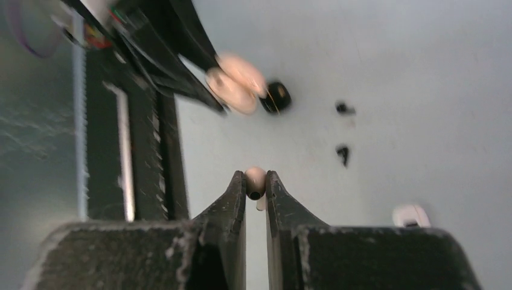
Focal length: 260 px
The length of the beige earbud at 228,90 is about 6.1 centimetres.
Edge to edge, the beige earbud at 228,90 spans 2.2 centimetres.
